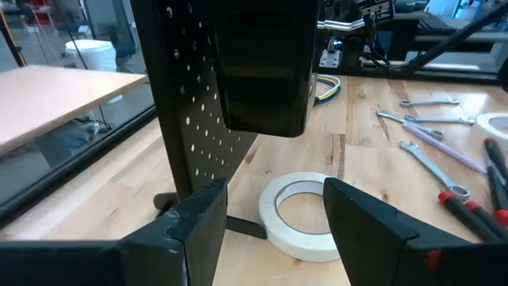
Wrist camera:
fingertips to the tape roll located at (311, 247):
16 cm
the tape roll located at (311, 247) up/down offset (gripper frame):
down by 12 cm
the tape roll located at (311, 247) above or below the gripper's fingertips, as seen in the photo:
below
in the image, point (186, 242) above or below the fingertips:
below
